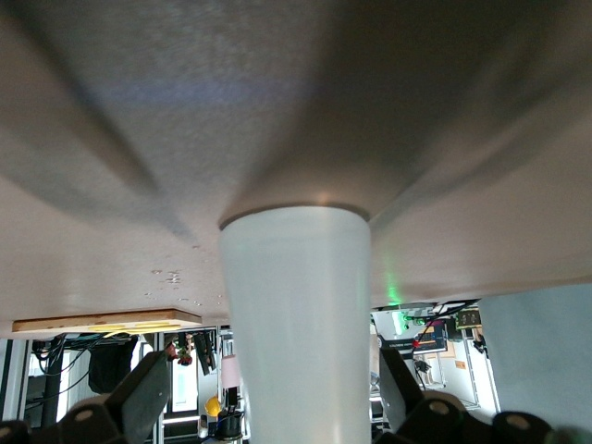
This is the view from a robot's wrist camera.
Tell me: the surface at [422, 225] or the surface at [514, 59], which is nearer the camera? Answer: The closer one is the surface at [514, 59].
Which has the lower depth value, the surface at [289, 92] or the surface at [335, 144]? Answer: It's the surface at [289, 92].
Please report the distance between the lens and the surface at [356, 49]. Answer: It's about 0.063 m away.
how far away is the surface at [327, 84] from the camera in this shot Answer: Estimated at 0.071 m.
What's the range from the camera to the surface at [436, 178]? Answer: About 0.125 m from the camera.
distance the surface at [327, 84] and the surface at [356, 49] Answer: I get 0.010 m.
